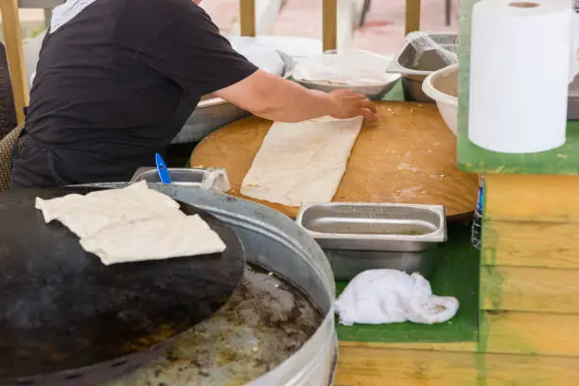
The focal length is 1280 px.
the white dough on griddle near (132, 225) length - 0.4 m.
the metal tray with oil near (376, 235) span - 0.3 m.
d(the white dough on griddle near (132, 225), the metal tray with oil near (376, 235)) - 0.5 m.
